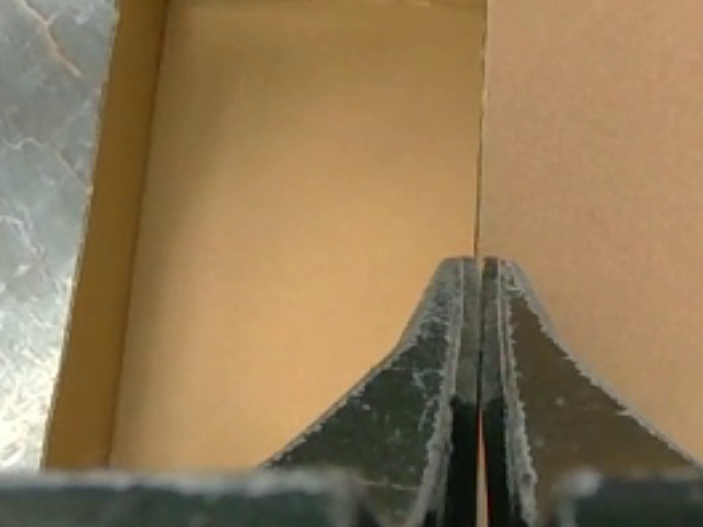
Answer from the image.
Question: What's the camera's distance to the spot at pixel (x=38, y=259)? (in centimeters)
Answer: approx. 45.9 cm

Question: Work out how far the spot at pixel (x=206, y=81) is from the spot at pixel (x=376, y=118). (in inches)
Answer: approx. 2.9 in

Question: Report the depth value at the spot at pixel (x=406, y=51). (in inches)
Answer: approx. 17.6 in

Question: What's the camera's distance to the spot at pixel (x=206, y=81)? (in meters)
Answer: approx. 0.452 m

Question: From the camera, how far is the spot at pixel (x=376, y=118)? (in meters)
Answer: approx. 0.444 m

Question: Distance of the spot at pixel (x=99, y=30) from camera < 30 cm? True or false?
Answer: false

